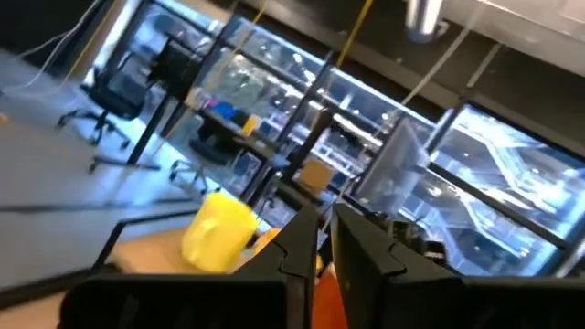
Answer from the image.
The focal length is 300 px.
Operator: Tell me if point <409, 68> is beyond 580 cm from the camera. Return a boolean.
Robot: False
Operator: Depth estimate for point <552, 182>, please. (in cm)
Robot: Depth: 297.6 cm.
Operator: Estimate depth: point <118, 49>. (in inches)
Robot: The depth is 150.9 in.
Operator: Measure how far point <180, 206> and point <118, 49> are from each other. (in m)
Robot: It's about 2.466 m.
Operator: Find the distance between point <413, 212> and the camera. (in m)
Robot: I'd say 3.288 m.
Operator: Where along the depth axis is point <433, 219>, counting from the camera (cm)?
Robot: Depth: 323.6 cm.
